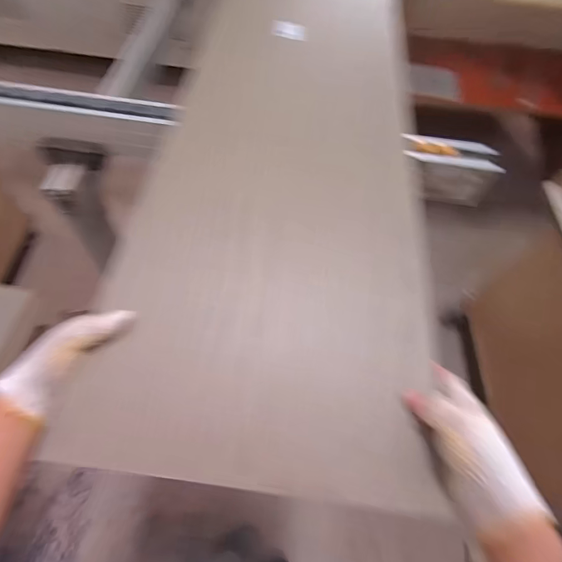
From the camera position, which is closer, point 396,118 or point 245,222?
point 245,222

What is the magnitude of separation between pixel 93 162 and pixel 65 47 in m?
1.665

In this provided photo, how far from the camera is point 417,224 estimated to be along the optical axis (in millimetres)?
542

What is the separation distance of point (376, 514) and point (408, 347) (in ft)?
2.975

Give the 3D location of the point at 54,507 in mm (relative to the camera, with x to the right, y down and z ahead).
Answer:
(-639, 630, 1098)

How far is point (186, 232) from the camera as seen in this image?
0.508 metres

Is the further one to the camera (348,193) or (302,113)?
(302,113)

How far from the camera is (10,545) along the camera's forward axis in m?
1.037

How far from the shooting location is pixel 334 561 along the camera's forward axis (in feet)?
3.623

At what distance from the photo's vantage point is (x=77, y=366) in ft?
1.337

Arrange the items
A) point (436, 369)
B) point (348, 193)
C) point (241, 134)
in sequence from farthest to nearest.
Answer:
1. point (241, 134)
2. point (348, 193)
3. point (436, 369)

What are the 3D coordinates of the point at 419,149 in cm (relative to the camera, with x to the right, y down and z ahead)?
(23.4, -22.6, 64.2)

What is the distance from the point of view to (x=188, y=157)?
1.862ft

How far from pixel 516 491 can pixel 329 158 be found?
1.545 ft

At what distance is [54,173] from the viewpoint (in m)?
0.689

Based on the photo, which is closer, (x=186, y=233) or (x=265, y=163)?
(x=186, y=233)

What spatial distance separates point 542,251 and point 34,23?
228.4cm

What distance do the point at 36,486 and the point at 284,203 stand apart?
44.43 inches

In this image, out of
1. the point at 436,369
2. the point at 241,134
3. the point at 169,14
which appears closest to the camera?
the point at 436,369

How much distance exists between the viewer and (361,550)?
1.112 metres

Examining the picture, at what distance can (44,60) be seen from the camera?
6.131 feet

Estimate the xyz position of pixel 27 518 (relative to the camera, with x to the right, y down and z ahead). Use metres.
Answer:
(-0.697, 0.645, 1.070)

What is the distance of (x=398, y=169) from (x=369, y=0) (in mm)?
534
